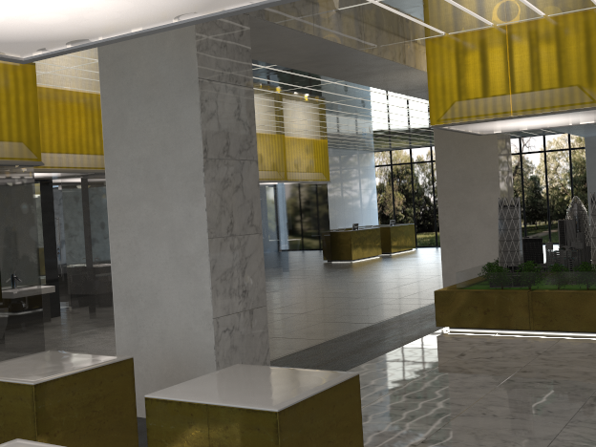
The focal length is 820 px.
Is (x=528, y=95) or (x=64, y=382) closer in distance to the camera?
(x=64, y=382)

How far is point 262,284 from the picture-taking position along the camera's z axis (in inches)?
443

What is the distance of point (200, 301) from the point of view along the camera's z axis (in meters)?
10.2

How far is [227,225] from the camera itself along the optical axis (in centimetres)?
1055

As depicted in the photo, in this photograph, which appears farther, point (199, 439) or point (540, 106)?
point (540, 106)

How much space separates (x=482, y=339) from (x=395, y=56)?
5.61 m

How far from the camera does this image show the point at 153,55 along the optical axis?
1039 centimetres

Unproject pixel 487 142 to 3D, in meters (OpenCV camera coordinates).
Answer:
(4.81, -2.10, 22.47)

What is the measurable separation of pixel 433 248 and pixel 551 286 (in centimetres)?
3166

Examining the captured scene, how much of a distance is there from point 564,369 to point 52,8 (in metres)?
10.4

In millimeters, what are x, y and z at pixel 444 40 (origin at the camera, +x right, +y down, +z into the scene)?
(2808, -3594, 16798)

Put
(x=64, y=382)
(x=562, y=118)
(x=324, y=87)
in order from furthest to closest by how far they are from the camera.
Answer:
1. (x=324, y=87)
2. (x=562, y=118)
3. (x=64, y=382)

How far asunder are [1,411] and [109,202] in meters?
3.84

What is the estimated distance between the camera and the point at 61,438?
7731mm

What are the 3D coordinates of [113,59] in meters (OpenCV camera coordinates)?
(-2.46, -2.20, 10.69)

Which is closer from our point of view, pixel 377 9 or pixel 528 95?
pixel 377 9

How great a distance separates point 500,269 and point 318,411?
11411 mm

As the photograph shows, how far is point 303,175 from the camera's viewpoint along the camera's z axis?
3747 cm

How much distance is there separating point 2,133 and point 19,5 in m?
10.5

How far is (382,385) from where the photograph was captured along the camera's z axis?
1243cm

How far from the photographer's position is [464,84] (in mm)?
16663

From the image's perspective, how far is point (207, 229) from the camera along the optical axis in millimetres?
10125

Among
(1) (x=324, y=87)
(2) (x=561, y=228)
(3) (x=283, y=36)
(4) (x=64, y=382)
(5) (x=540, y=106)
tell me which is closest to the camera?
(4) (x=64, y=382)
